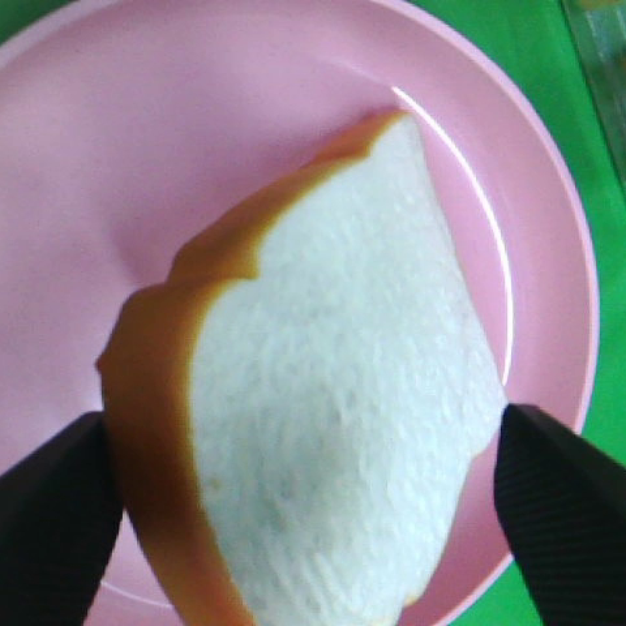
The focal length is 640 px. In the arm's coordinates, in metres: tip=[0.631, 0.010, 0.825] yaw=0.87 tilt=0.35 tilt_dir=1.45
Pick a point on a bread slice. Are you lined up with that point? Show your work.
Bread slice: at (282, 531)
Where the gripper would land: (223, 340)
Error right in the image ≈ -0.008 m (as if seen from straight overhead; perspective puts the point's pixel right of the landing spot)
Error up in the image ≈ -0.006 m
Image right, in the arm's axes = (cos(yaw), sin(yaw)) = (cos(0.87), sin(0.87)) = (0.645, 0.764)
Image up, in the arm's axes = (-sin(yaw), cos(yaw)) = (-0.764, 0.645)
Move = error right · image right + error up · image up = -0.008 · (0.645, 0.764) + (-0.006) · (-0.764, 0.645) = (-0.001, -0.010) m
Target = tip + move = (0.631, 0.010) + (-0.001, -0.010) = (0.630, 0.000) m
Length of the move = √((-0.001)² + (-0.010)²) = 0.010 m
Lined up (within 0.02 m)? 0.010 < 0.02, so yes
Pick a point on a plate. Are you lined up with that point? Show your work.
Plate: at (54, 183)
Where the gripper would land: (223, 340)
Error right in the image ≈ -0.046 m
Error up in the image ≈ 0.048 m
Image right, in the arm's axes = (cos(yaw), sin(yaw)) = (cos(0.87), sin(0.87)) = (0.645, 0.764)
Image up, in the arm's axes = (-sin(yaw), cos(yaw)) = (-0.764, 0.645)
Move = error right · image right + error up · image up = -0.046 · (0.645, 0.764) + 0.048 · (-0.764, 0.645) = (-0.066, -0.004) m
Target = tip + move = (0.631, 0.010) + (-0.066, -0.004) = (0.565, 0.006) m
Length of the move = √((-0.066)² + (-0.004)²) = 0.066 m
Lined up (within 0.02 m)? 0.066 ≥ 0.02, so no
